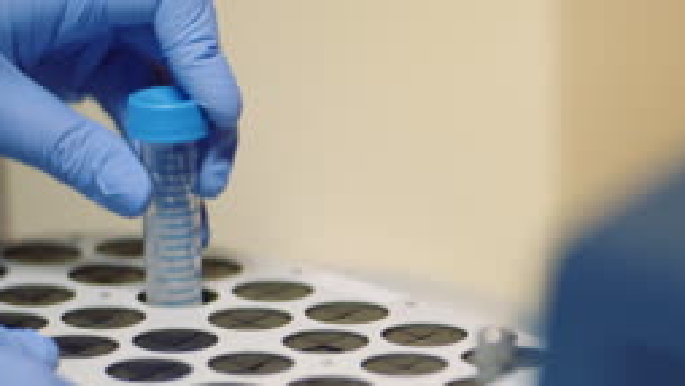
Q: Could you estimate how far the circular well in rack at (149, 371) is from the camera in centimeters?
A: 56.0
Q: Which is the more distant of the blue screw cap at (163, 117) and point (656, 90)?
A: point (656, 90)
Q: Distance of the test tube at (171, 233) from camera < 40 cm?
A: No.
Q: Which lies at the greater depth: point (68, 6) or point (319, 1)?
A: point (319, 1)
